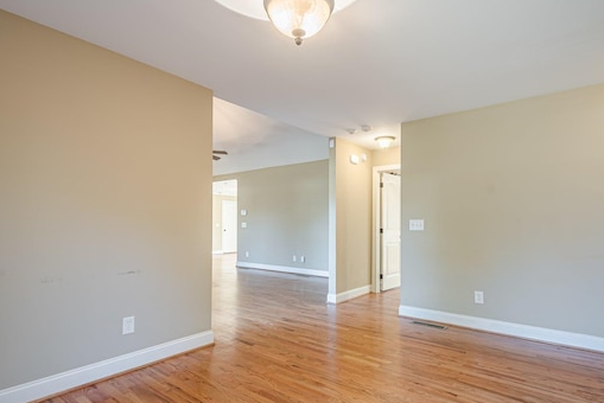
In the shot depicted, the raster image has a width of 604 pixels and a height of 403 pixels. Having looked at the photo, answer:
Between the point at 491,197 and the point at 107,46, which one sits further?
the point at 491,197

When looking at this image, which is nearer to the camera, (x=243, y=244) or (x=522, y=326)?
(x=522, y=326)

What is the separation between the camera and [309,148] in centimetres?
640

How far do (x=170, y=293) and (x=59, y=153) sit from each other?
135 cm

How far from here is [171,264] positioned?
9.42 feet

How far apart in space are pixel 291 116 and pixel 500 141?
2.32 m

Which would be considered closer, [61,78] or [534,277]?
[61,78]

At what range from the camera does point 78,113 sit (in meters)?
2.39

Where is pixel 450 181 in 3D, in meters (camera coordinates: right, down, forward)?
(1.73, -0.22, 3.85)

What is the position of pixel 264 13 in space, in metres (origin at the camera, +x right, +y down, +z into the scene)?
(-0.22, -1.09, 1.99)

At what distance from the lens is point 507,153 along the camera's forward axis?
348 cm

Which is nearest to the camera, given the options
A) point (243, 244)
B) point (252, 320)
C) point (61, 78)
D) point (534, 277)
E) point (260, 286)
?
point (61, 78)

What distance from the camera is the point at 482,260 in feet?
11.7

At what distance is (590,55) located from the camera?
8.27 ft

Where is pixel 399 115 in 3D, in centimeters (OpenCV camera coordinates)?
(115, -100, 392)

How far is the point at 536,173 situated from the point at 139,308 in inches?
153

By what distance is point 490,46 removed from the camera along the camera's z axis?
241cm

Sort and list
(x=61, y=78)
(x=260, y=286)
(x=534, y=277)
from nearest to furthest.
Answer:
1. (x=61, y=78)
2. (x=534, y=277)
3. (x=260, y=286)

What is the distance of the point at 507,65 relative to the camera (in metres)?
2.69

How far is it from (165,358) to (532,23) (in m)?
3.65

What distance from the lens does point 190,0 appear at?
6.46 feet

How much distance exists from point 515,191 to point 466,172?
20.9 inches

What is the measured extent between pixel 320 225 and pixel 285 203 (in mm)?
1138
